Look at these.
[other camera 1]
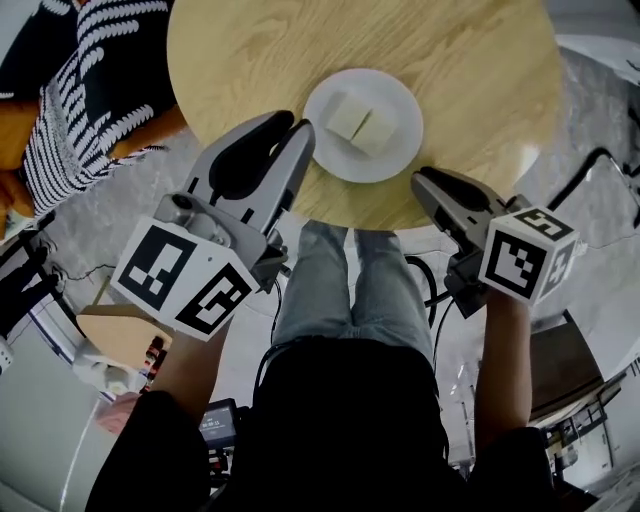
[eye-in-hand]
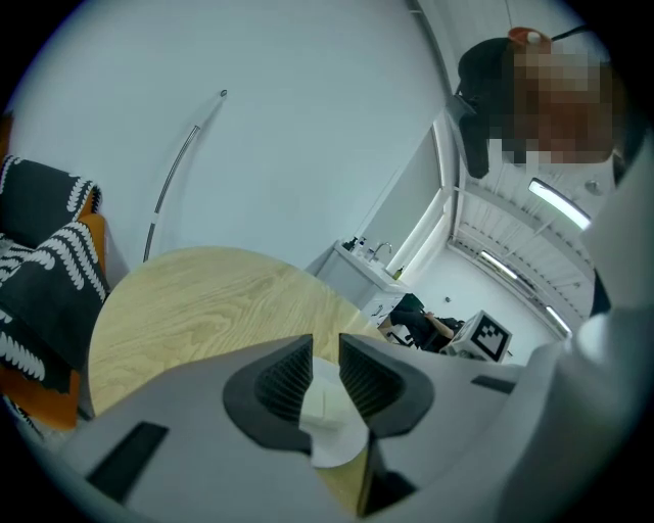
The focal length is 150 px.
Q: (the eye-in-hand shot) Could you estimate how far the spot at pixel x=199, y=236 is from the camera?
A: 61 centimetres
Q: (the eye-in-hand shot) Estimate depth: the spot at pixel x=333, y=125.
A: 68 centimetres
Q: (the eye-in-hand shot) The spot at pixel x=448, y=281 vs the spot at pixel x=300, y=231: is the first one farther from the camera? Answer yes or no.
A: Yes
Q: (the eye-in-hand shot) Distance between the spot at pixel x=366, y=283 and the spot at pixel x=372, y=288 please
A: 5 centimetres
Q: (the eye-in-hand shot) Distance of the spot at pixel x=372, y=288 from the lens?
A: 97 centimetres
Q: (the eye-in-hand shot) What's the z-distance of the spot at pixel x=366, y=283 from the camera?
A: 100 centimetres
